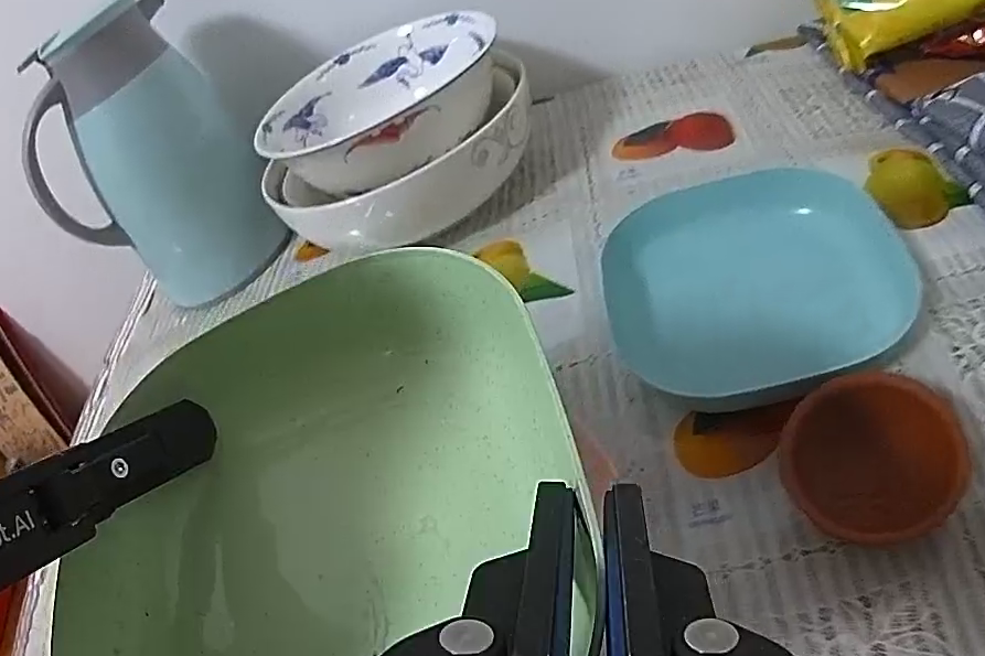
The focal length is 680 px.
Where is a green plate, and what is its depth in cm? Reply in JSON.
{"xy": [386, 407], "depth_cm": 17.4}
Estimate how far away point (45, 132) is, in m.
0.476
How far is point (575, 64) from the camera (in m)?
0.534
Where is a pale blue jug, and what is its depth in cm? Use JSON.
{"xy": [172, 173], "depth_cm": 40.3}
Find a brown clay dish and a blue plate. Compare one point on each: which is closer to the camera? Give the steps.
Brown clay dish: at (877, 462), depth ≈ 24.0 cm
Blue plate: at (753, 288), depth ≈ 32.8 cm
Comparison: 24.0 < 32.8
Closer to the camera: brown clay dish
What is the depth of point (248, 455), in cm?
17.4
